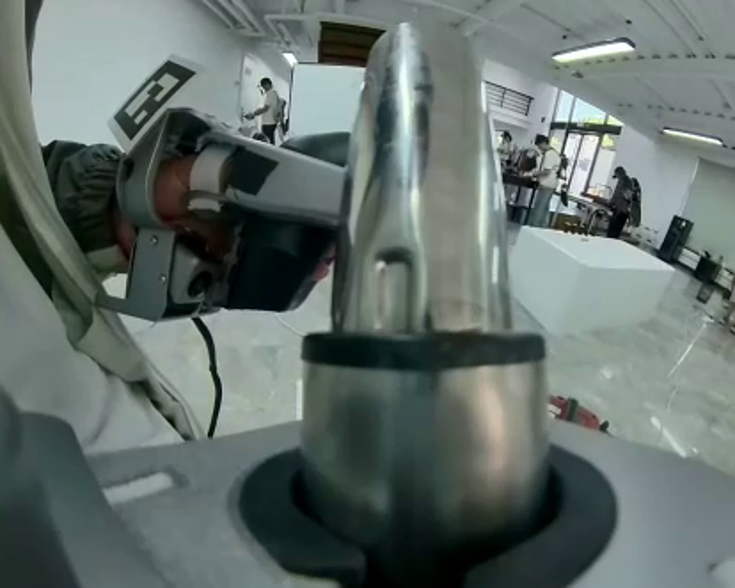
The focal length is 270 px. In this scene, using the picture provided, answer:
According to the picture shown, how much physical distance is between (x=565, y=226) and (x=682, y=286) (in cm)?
257.4

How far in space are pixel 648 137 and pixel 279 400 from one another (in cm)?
833.7

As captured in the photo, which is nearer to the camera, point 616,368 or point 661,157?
point 616,368

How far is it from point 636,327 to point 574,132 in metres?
6.58

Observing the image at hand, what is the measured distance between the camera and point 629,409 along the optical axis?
100.0 centimetres

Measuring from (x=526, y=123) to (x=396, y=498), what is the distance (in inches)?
308.06

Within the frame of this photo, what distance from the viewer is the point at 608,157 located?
4.60 meters

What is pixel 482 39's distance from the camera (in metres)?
2.73

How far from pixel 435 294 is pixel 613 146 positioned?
8507 millimetres

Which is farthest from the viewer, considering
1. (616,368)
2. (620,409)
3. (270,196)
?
(616,368)

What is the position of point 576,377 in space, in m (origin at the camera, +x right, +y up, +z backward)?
(1.195, -0.528, -1.246)

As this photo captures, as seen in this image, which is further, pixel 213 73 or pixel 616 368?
pixel 213 73

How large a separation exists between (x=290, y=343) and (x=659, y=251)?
7432 millimetres

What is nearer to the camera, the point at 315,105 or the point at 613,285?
the point at 613,285

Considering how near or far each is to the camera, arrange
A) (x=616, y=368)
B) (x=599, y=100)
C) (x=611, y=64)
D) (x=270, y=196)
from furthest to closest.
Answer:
(x=599, y=100) → (x=611, y=64) → (x=616, y=368) → (x=270, y=196)

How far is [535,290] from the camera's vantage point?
176.1 cm

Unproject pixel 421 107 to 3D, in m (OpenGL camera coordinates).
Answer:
(0.016, 0.063, -0.077)

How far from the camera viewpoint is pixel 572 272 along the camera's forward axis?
1390 mm

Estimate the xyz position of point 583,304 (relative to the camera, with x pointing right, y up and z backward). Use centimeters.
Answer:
(146.2, -10.0, -146.2)

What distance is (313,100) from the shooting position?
91.56 inches

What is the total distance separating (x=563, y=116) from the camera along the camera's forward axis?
4946mm

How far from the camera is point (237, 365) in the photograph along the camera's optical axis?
1.31 metres

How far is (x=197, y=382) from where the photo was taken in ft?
3.93
